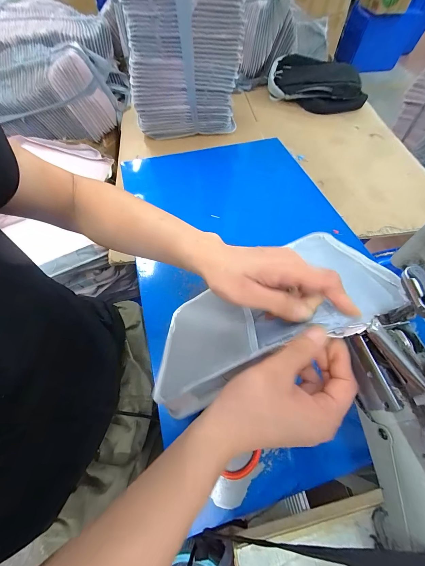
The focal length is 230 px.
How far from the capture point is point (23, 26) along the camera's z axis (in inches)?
35.07

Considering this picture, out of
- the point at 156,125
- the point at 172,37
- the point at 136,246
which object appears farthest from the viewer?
the point at 156,125

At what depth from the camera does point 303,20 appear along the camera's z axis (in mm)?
1093

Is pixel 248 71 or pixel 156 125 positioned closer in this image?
pixel 156 125

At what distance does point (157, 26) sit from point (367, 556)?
102.3 cm

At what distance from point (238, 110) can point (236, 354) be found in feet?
3.37

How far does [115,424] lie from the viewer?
414 millimetres

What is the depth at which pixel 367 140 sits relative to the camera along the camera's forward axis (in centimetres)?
87.6

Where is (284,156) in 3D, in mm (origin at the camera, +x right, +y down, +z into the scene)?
(235, -415, 769)

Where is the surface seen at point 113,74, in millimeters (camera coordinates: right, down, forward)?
(-421, -882, 995)

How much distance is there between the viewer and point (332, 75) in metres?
0.93

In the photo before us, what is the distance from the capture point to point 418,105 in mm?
1502

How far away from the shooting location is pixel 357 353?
233mm

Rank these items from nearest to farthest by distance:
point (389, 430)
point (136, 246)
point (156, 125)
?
point (389, 430) → point (136, 246) → point (156, 125)

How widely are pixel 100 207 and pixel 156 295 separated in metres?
0.25

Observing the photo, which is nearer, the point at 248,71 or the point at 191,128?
the point at 191,128

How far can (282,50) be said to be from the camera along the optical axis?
1.02 metres

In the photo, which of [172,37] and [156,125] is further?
[156,125]

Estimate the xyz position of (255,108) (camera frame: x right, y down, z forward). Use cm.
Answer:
(17.8, -72.4, 97.4)

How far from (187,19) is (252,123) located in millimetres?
405

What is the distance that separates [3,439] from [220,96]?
0.93 m

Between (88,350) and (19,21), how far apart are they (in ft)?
4.55

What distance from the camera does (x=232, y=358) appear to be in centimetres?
26.5
